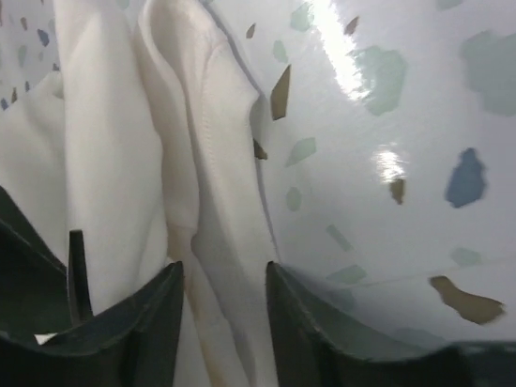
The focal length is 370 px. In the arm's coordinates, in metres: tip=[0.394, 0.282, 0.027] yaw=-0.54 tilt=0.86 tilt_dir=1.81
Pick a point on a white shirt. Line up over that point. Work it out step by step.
White shirt: pixel (225, 316)
Where the gripper would land: (234, 266)
Error right in the image ~ -0.005 m
Error up in the image ~ -0.025 m
Image right, in the arm's axes = (cos(yaw), sin(yaw)) = (cos(-0.54), sin(-0.54)) = (0.858, -0.514)
Image up, in the arm's axes = (-sin(yaw), cos(yaw)) = (0.514, 0.858)
Move = error right * image right + error up * image up = -0.005 * (0.858, -0.514) + (-0.025) * (0.514, 0.858) = (-0.017, -0.019) m
Goal = tip + move = (0.394, 0.282) + (-0.017, -0.019) = (0.377, 0.263) m
Length of the move = sqrt((-0.017)**2 + (-0.019)**2) = 0.025 m
Lined up already (within 0.02 m)? 0.025 >= 0.02, so no
